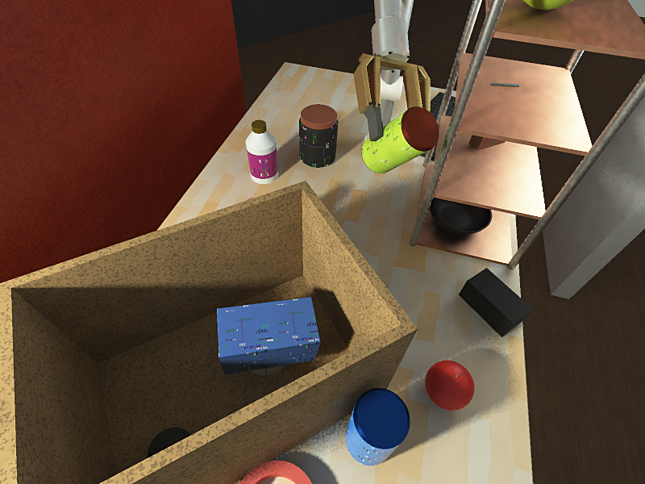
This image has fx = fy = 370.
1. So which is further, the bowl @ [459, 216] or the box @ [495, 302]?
the bowl
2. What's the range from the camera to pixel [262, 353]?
19.1 inches
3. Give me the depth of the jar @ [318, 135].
32.0 inches
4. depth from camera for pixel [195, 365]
22.7 inches
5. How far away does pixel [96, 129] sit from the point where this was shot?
29.8 inches
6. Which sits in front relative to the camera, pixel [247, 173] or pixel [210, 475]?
pixel [210, 475]
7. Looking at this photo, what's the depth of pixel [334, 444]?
20.3 inches
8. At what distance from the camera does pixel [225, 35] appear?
45.3 inches
